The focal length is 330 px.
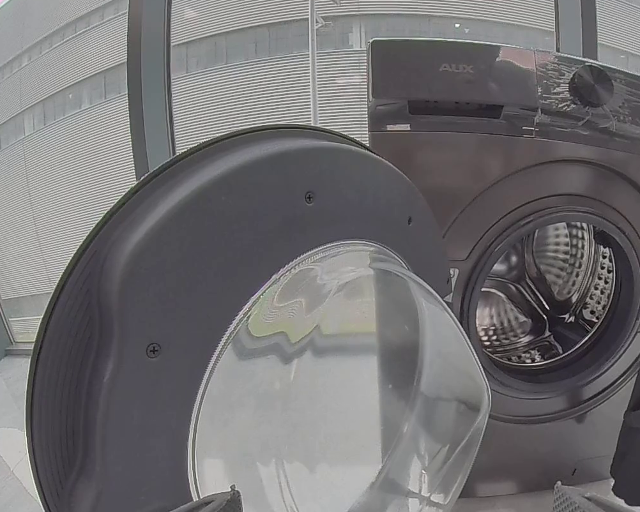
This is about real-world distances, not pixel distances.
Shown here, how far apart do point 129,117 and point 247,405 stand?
1.248 m

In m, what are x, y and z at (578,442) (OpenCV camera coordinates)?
(0.505, 0.356, 0.455)

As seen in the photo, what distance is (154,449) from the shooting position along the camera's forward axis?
0.503 ft

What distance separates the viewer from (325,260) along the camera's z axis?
9.30 inches

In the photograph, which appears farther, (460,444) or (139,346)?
(460,444)

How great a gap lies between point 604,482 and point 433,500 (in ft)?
2.068

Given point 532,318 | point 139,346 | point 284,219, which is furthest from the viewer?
point 532,318

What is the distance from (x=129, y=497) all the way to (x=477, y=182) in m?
0.465

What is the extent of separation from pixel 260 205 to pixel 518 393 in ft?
1.716

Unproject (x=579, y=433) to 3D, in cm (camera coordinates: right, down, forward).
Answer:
(49.7, 33.0, 45.0)

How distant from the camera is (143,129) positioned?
3.626 ft

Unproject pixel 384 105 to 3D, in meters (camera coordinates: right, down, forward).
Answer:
(0.074, -0.189, 0.401)

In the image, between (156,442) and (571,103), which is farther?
(571,103)

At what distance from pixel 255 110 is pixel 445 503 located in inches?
51.55

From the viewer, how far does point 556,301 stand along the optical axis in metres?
0.684

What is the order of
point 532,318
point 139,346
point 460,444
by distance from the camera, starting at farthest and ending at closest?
point 532,318
point 460,444
point 139,346

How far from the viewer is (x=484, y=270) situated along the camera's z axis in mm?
431

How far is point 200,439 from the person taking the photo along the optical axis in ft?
0.574

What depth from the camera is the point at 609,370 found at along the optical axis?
0.416 meters

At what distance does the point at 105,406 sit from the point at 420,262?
29.6 centimetres

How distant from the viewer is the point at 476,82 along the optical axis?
14.51 inches

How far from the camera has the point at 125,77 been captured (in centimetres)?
107.6

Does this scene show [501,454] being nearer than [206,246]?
No
